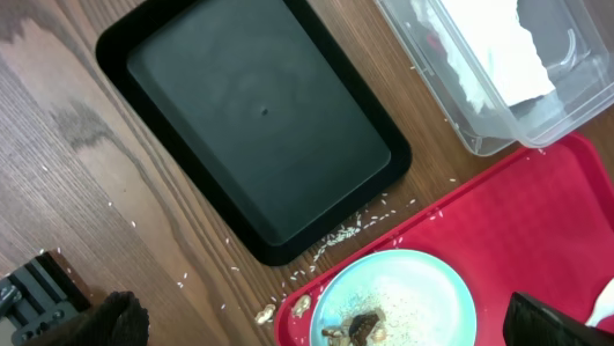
The light blue plate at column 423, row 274: still ahead of the fingertips after they advance 100 mm in the direction they face? Reply YES or NO.
YES
Compute the distance between the fingertips and the red tray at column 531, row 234. Measure in millimeters.
About 416 mm.
How far do I shift left or right to line up with the light blue plate, in millimeters?
110 mm right to line up with the light blue plate.
